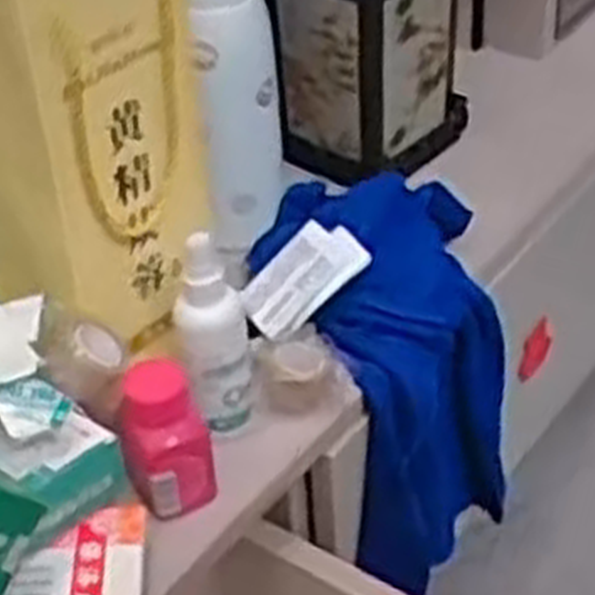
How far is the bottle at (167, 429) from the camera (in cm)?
71.7
